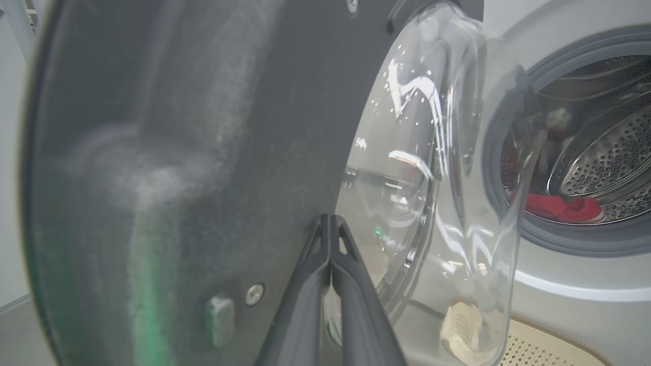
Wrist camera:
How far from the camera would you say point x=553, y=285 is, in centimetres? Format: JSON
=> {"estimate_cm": 39.4}
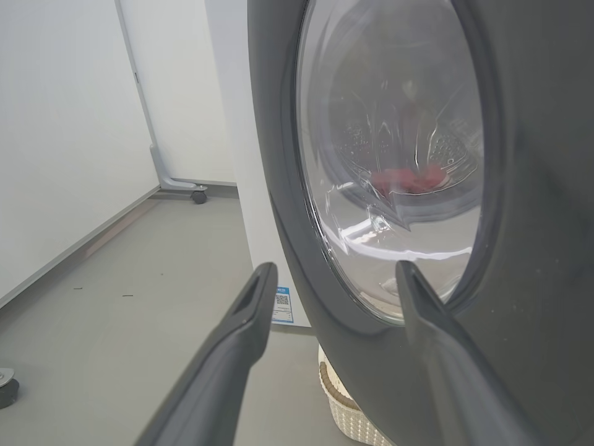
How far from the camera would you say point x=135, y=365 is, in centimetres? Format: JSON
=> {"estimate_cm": 49.8}
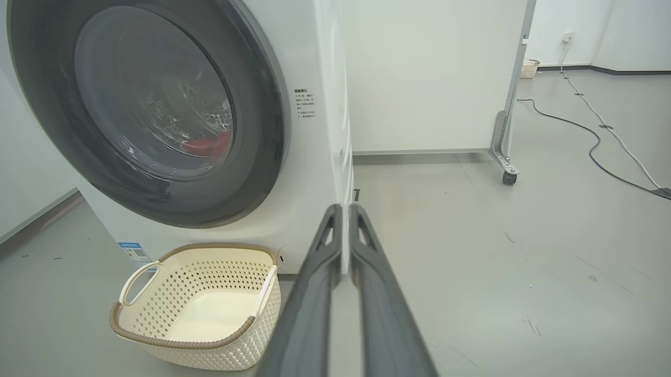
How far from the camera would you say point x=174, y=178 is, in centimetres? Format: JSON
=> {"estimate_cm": 49.6}
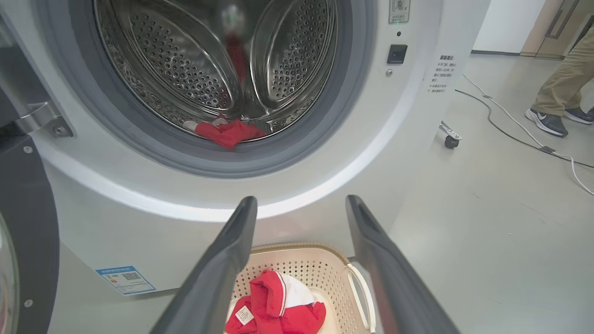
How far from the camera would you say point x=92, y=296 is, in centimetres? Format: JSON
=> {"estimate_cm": 37.7}
